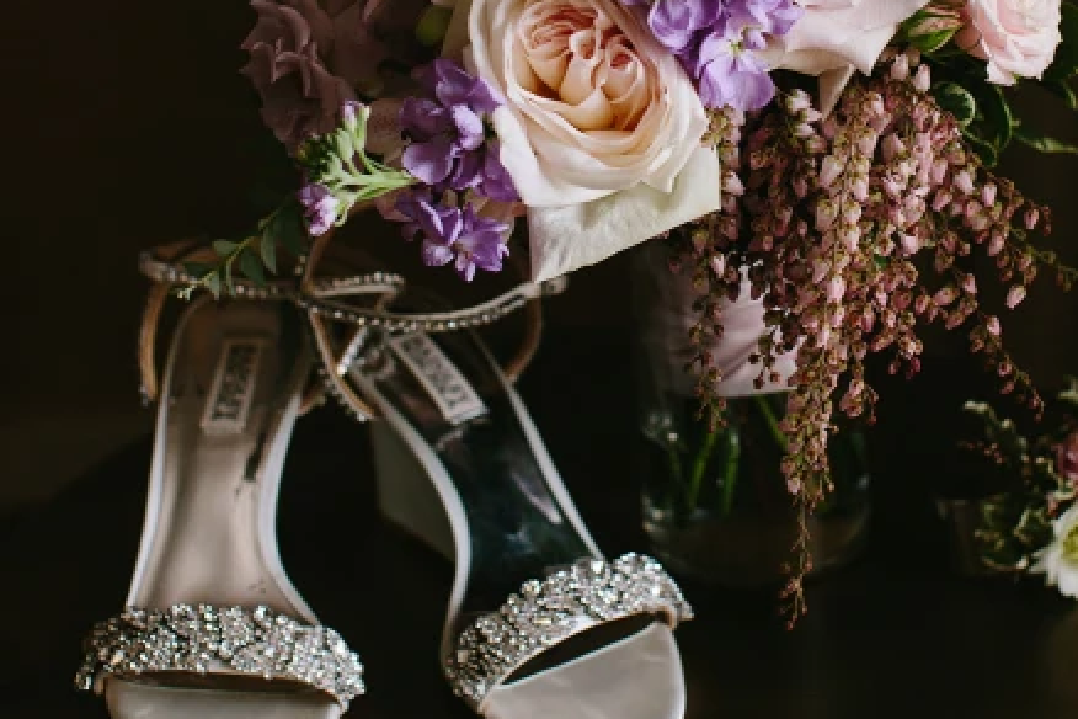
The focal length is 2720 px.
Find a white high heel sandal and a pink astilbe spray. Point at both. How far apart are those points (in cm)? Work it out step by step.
White high heel sandal: pixel (220, 565), depth ≈ 105.8 cm
Pink astilbe spray: pixel (860, 254), depth ≈ 94.9 cm
Offset in the image plane ≈ 27.3 cm
Depth offset = 105.8 - 94.9 = 10.9 cm
Straight-line distance = √(offset in the image plane² + depth offset²) = √(27.3² + 10.9²) = 29.4 cm
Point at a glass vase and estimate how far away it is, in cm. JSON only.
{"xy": [729, 451], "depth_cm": 107.2}
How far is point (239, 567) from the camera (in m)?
1.058
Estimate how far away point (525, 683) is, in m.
0.997
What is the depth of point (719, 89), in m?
0.924
